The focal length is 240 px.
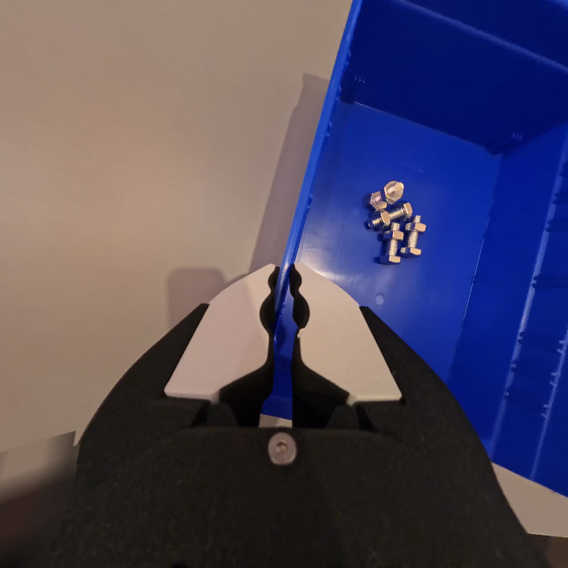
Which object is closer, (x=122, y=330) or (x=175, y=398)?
(x=175, y=398)

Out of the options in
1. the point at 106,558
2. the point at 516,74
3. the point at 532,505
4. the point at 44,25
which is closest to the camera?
the point at 106,558

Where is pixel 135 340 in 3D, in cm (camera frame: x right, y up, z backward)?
(-13.1, -5.0, -20.9)

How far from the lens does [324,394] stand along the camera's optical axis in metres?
0.067

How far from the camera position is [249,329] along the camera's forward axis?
0.274 ft

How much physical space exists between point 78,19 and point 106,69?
0.143 feet

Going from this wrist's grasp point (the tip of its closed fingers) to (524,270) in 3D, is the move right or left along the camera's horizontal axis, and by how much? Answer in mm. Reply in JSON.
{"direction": "right", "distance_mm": 200}

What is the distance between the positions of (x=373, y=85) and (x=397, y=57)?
0.026m

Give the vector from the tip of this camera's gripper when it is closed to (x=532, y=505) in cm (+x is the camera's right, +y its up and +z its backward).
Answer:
(26.5, -24.6, -11.1)

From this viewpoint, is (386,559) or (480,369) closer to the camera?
(386,559)

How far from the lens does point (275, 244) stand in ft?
0.727

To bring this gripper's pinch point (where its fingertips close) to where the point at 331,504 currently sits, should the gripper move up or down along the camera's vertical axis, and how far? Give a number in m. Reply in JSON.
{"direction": "down", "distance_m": 0.048}

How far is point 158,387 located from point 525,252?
0.916 ft

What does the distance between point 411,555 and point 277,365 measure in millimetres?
177

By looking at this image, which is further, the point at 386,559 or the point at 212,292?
the point at 212,292

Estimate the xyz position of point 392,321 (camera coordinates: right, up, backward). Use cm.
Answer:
(10.4, -3.6, -22.9)

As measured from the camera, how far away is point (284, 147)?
221 millimetres

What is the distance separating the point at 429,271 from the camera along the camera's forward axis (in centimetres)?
23.2

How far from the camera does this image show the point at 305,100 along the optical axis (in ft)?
0.728

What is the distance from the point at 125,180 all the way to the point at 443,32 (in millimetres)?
259

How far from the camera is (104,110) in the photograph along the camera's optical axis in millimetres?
203

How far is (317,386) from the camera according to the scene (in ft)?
0.222

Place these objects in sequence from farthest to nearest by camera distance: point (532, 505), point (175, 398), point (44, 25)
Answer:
1. point (532, 505)
2. point (44, 25)
3. point (175, 398)

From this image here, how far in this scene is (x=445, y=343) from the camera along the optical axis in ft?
0.768

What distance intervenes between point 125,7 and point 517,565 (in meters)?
0.368

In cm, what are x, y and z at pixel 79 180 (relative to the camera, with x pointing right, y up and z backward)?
(-17.3, 8.8, -20.2)

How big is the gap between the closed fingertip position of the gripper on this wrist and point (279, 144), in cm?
14.2
